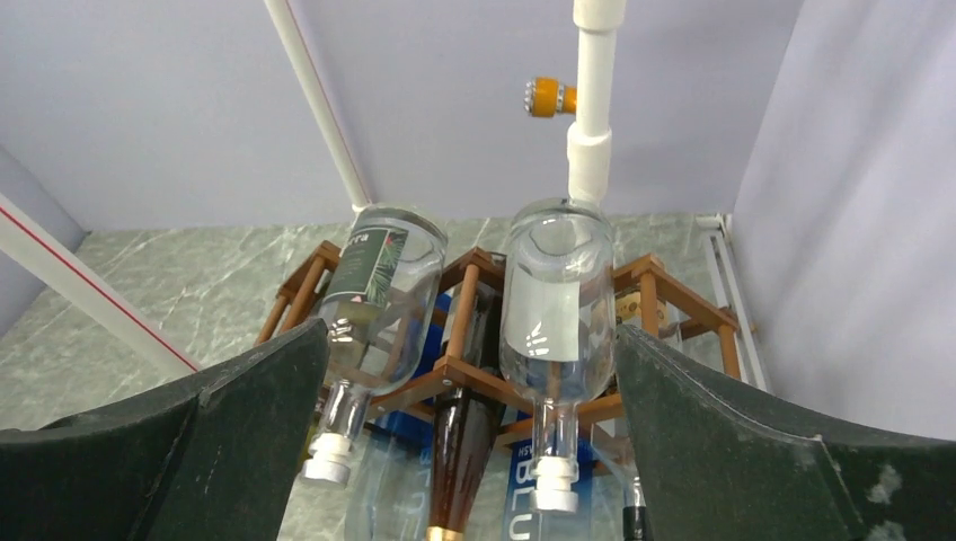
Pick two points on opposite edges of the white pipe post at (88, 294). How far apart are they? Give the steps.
Real size ≈ 2.6 cm
Endpoints: (77, 307), (101, 279)
Size in the image = √((101 − 77)² + (307 − 279)²) = 37 px
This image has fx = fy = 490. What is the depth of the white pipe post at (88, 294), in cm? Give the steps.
Depth = focal length × real size ÷ size in the image = 490 × 2.6 ÷ 37 = 34.4 cm
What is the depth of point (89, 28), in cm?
64.5
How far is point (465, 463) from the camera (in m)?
0.409
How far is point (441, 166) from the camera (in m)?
0.752
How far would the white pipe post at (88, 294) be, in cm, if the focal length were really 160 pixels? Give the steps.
Depth = focal length × real size ÷ size in the image = 160 × 2.6 ÷ 37 = 11.2 cm
